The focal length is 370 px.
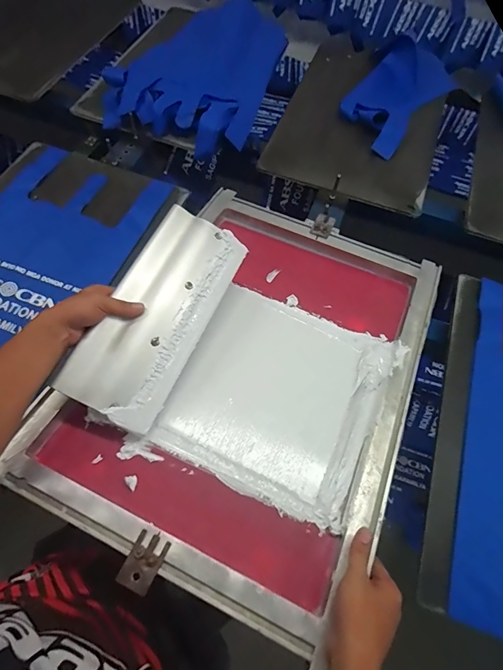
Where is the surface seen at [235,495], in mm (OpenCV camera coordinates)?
(-21, 213, 490)

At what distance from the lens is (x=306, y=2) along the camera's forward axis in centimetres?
192.8

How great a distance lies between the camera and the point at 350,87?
1.029 m

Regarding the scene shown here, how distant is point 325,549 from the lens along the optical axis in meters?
0.458

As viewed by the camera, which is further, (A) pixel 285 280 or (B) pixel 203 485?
(A) pixel 285 280

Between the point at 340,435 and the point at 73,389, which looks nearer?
the point at 73,389

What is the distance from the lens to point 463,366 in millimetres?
669

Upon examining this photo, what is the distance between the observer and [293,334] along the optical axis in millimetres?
635

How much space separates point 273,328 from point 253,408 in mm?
152

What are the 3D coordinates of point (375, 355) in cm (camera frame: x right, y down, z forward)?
(20.5, 3.3, 61.2)

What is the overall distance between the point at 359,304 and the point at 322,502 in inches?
14.21

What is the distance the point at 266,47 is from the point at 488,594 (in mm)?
1338

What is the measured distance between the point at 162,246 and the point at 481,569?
2.347ft

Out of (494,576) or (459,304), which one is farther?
(459,304)

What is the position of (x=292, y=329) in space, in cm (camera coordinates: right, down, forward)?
(7.1, -0.9, 64.0)

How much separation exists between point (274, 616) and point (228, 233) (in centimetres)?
51.9

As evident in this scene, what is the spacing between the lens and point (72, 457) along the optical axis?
1.624 ft

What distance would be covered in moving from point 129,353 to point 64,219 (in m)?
0.460

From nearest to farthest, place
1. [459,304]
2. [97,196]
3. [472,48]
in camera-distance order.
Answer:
[459,304], [97,196], [472,48]

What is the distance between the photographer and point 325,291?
70.0 centimetres

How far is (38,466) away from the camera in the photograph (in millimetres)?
470

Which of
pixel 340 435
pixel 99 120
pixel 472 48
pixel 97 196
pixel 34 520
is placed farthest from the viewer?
pixel 472 48

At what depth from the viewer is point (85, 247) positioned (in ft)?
2.573
